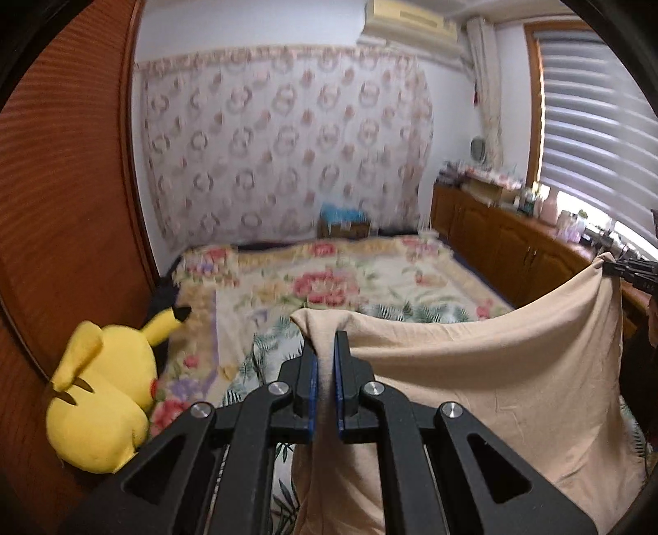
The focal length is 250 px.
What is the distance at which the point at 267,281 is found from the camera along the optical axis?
1040mm

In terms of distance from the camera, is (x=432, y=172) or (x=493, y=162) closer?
(x=493, y=162)

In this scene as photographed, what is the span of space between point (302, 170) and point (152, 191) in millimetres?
1187

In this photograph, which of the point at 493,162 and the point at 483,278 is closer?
the point at 483,278

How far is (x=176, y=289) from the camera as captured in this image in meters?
0.891

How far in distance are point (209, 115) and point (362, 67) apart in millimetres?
1185

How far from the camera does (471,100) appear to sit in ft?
5.495

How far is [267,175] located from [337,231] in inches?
26.13

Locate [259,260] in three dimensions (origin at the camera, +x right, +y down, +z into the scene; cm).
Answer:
(-32.0, -6.3, 117.2)

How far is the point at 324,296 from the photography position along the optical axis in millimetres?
951

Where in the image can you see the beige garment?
(494, 371)

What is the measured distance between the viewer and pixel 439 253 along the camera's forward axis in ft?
4.249

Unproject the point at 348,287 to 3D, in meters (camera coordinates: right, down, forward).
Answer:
(0.087, 0.053, 1.009)

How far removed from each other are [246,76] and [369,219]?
146.7 cm

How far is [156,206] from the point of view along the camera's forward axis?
1601 millimetres

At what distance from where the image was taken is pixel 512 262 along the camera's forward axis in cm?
131.6

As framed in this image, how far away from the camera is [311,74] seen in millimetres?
1413

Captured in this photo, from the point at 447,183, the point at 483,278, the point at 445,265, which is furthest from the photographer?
the point at 447,183
